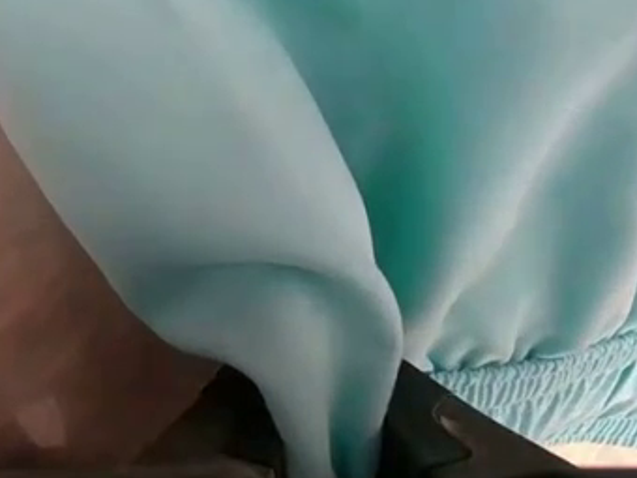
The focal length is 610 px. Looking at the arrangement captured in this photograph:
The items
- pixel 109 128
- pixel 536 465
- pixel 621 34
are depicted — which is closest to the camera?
pixel 536 465

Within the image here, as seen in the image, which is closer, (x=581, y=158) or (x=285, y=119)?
(x=285, y=119)

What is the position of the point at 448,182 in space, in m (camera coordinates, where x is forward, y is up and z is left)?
(0.126, 0.011, -0.026)

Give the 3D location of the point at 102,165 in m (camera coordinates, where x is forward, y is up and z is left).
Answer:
(0.085, 0.011, 0.031)

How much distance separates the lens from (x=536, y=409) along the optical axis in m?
0.17

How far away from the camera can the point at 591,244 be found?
16.1 cm

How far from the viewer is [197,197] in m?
0.09

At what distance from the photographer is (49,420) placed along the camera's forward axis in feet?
0.28

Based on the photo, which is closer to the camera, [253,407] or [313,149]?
[253,407]

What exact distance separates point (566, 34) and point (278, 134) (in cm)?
7.4

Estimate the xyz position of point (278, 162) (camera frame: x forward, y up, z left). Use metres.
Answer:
(0.094, 0.012, 0.007)

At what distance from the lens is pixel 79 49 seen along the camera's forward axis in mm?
79

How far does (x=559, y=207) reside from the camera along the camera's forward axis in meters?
0.15

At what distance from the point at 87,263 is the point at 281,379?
34 millimetres

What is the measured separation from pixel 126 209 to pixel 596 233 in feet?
0.40

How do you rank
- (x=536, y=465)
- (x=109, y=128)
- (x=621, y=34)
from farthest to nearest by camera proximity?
(x=621, y=34) > (x=109, y=128) > (x=536, y=465)

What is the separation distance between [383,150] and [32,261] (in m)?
0.07

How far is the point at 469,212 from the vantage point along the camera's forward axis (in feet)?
0.42

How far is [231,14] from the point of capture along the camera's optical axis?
0.09 meters

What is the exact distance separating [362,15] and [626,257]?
0.10 metres

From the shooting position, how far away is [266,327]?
0.09m

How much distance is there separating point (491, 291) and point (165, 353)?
0.269 ft

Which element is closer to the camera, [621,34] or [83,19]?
[83,19]
